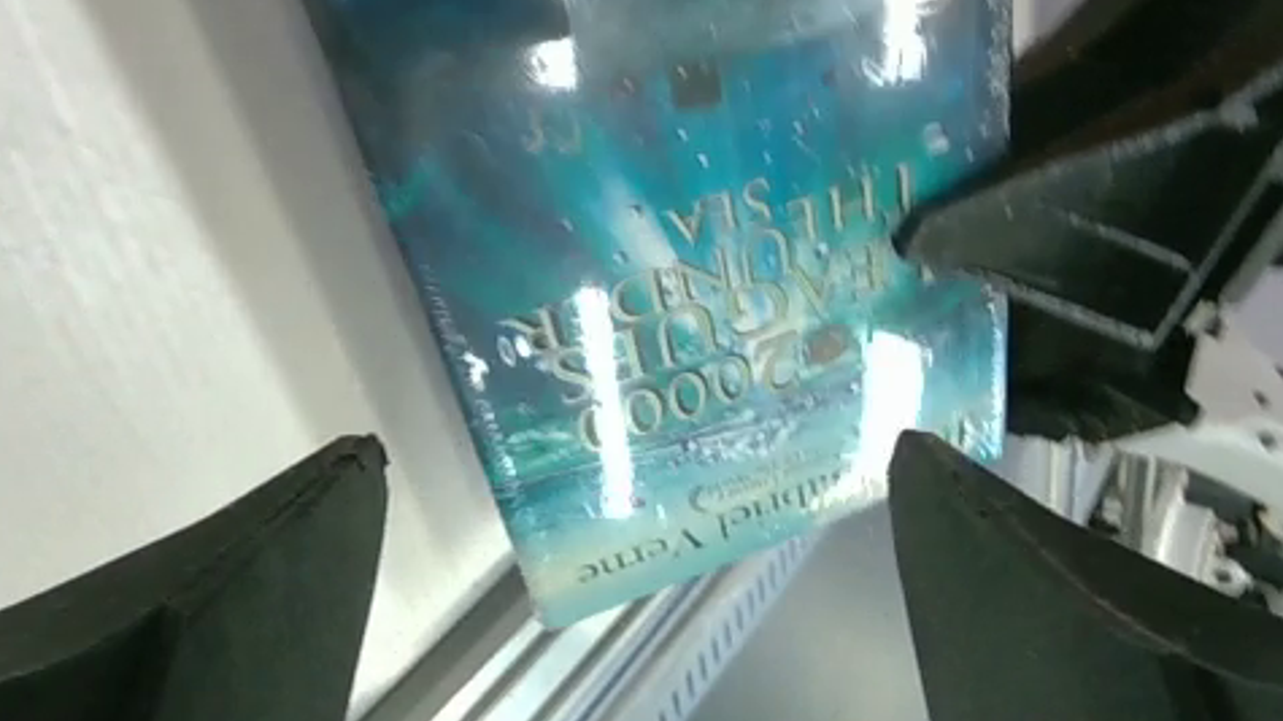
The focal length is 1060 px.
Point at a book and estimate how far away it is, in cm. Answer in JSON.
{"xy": [657, 14], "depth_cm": 21.6}
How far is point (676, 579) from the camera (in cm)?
30.5
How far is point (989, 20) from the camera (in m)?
0.242
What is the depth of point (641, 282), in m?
0.249
